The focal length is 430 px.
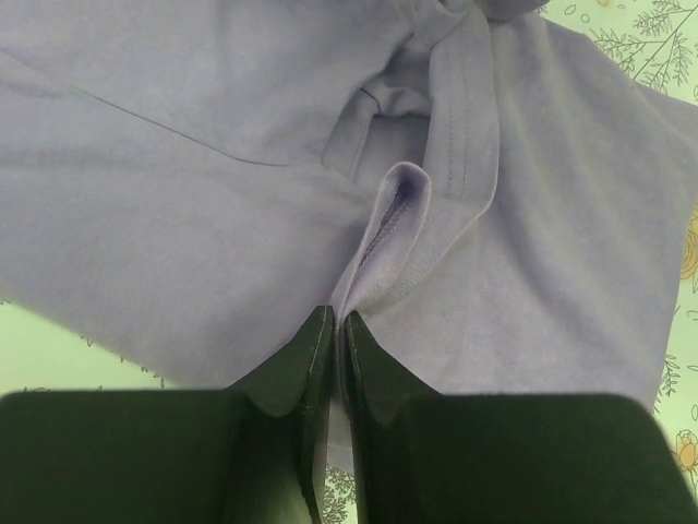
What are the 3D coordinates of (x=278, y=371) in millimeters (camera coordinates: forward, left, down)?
(89, 13, 22)

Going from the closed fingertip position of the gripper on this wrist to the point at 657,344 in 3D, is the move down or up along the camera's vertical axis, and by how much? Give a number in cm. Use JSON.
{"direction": "down", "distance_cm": 2.6}

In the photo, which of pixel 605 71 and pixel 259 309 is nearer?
pixel 259 309

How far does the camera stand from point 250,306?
190 mm

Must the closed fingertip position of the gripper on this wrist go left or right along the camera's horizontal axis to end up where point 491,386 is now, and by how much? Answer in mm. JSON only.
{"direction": "right", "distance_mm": 75}

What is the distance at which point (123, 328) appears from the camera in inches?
6.98

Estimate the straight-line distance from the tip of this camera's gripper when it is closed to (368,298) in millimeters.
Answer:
14

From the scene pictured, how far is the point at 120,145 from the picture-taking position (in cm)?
18.9

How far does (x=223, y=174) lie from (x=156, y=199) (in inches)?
1.23

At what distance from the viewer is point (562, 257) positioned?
0.749 feet

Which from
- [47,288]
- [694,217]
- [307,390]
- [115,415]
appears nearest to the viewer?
[115,415]

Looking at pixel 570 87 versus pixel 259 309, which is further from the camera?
pixel 570 87

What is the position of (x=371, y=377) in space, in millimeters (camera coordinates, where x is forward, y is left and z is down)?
(87, -6, 23)

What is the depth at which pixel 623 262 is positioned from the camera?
24.1 centimetres

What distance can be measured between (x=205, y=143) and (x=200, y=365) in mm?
100

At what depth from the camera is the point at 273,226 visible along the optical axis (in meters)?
0.199

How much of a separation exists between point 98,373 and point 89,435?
165mm

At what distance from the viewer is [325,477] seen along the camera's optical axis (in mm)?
178

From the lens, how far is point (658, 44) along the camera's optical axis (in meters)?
0.278

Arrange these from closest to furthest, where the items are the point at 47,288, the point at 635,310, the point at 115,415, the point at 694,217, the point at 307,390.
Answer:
the point at 115,415
the point at 307,390
the point at 47,288
the point at 635,310
the point at 694,217

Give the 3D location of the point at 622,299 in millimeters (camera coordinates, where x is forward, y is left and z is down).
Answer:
(236, -157, 19)

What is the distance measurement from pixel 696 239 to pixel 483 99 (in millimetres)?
167

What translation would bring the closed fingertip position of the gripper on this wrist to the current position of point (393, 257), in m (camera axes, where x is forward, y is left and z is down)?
(0.015, -0.022, -0.021)

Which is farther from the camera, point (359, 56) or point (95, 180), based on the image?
point (359, 56)

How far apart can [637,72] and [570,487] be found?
32.7cm

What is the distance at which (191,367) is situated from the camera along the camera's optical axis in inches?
7.11
